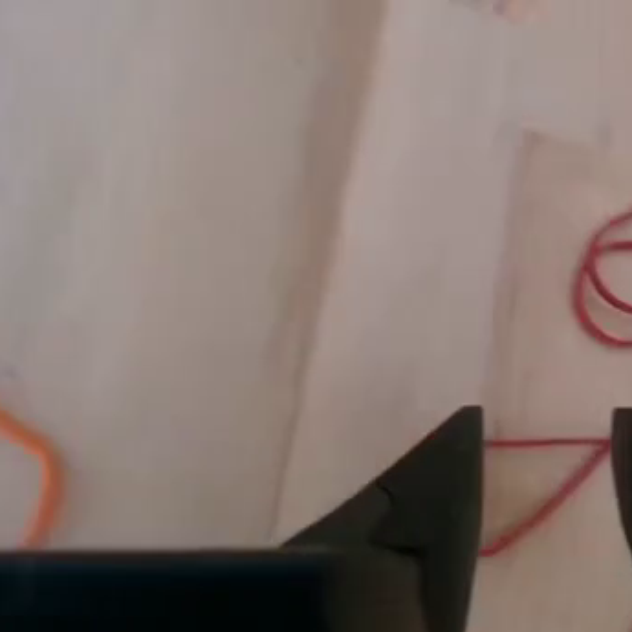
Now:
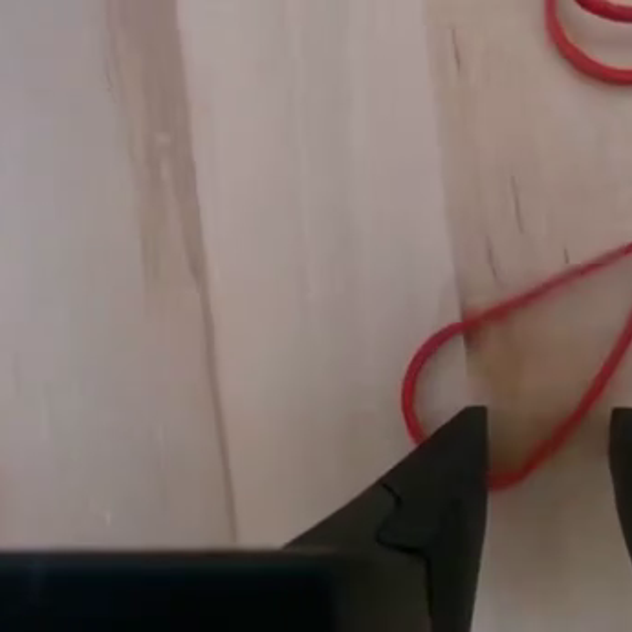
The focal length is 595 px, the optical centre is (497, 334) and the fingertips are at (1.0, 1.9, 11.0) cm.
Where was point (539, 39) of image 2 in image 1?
[565, 302]
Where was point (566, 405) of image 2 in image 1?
[535, 507]
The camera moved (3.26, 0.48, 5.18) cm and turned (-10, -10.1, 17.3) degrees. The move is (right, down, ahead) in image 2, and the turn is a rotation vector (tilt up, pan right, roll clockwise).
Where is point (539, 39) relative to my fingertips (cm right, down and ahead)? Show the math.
Same point in image 1: (565, 302)
Lens distortion: small
With the camera's turn undone = (565, 302) rotated by (10, 10.1, -17.3) degrees = (647, 157)
Parallax in y = 157 - 39 = 118 px
Pixels from centre = 157 - 334 = -177 px
Depth = (focal length × move down - pixels from centre × move ahead) / parallax = (595 × 0.48 - (-177) × 5.18) / 118 = (285.6 - (-916.86)) / 118 = 1202.46 / 118 = 10.2 cm
Right of the camera = (x - centre x) × depth / focal length = (539 - 497) × 10.2 / 595 = 0.7 cm
Down from the camera = (y - centre y) × depth / focal length = (39 - 334) × 10.2 / 595 = -5.1 cm
Offset = (right, down, depth) - fingertips = (0.7, -5.1, 10.2) - (1.0, 1.9, 11.0) = (-0.3, -7.0, -0.8) cm
Between the fingers? no
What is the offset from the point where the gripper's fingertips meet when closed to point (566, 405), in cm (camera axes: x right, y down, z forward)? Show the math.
Same point in image 1: (535, 507)
Lens distortion: small
With the camera's turn undone = (535, 507) rotated by (10, 10.1, -17.3) degrees = (673, 369)
Parallax in x = 673 - 566 = 107 px
Pixels from centre = 673 - 497 = 176 px
Depth = (focal length × move right - pixels from centre × move ahead) / parallax = (595 × 3.26 - 176 × 5.18) / 107 = (1939.7 - 911.68) / 107 = 1028.02 / 107 = 9.6 cm
Right of the camera = (x - centre x) × depth / focal length = (566 - 497) × 9.6 / 595 = 1.1 cm
Down from the camera = (y - centre y) × depth / focal length = (405 - 334) × 9.6 / 595 = 1.1 cm
Offset = (right, down, depth) - fingertips = (1.1, 1.1, 9.6) - (1.0, 1.9, 11.0) = (0.1, -0.8, -1.4) cm
Between the fingers? maybe
